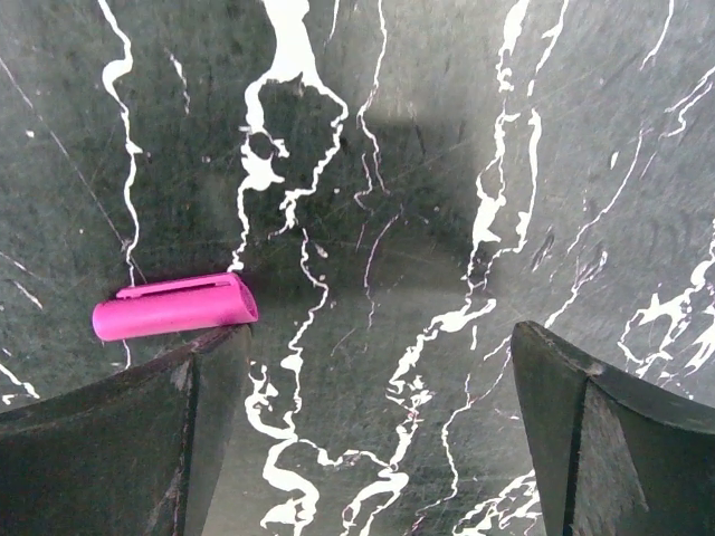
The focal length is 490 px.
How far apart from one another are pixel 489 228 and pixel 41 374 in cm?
14.4

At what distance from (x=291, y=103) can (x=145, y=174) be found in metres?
0.040

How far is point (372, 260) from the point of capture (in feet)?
0.476

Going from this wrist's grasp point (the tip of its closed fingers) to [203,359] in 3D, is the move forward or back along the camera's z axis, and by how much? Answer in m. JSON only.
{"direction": "back", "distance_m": 0.032}

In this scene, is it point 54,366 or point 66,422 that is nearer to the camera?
point 66,422

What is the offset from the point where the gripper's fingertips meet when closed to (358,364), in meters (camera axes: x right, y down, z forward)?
(-0.006, 0.015, 0.021)

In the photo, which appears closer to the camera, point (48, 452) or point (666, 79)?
point (48, 452)

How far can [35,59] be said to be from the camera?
0.106 metres

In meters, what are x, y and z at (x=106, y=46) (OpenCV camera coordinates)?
(-0.052, -0.046, 0.106)

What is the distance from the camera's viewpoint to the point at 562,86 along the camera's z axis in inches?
4.72

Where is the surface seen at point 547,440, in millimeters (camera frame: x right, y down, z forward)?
(45, 41, 110)

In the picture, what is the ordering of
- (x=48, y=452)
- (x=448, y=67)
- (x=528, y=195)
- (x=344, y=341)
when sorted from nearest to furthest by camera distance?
(x=48, y=452), (x=448, y=67), (x=528, y=195), (x=344, y=341)

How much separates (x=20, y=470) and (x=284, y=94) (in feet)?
0.286

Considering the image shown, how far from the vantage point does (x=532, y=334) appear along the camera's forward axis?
124 mm

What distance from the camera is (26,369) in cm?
15.4

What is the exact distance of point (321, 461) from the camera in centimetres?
20.1

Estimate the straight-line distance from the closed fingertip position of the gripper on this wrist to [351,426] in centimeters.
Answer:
6.0

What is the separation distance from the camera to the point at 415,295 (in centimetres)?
15.5

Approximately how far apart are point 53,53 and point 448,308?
12.2cm

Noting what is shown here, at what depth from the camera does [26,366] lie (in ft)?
0.505

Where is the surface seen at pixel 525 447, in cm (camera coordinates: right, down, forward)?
(7.8, 8.3, 21.6)

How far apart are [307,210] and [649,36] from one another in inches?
3.86

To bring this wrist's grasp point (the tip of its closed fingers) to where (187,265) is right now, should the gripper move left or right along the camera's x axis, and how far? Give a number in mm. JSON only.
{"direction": "left", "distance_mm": 54}

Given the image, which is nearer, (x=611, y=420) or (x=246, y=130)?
(x=611, y=420)

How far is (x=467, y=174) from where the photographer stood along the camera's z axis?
0.433 feet

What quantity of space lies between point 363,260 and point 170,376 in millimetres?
64

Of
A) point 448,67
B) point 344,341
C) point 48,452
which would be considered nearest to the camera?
point 48,452
